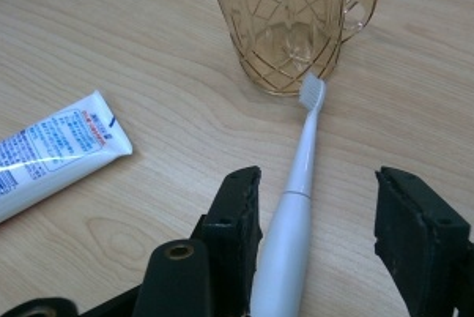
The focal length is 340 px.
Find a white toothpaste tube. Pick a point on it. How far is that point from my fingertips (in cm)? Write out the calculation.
Where the fingertips would meet: at (316, 191), depth ≈ 11.2 cm
White toothpaste tube: at (30, 167), depth ≈ 19.9 cm
Ahead = object depth - fingertip depth = 19.9 - 11.2 = 8.7 cm
Right of the fingertips ≈ -16.0 cm
Down from the fingertips ≈ -0.9 cm
Distance = √(ahead² + right² + down²) = √(8.7² + (-16.0)² + (-0.9)²) = 18.2 cm
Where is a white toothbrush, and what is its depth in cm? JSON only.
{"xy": [295, 212], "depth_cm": 18.1}
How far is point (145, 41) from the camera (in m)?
0.27
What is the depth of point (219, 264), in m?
0.07
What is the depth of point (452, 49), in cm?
23.8
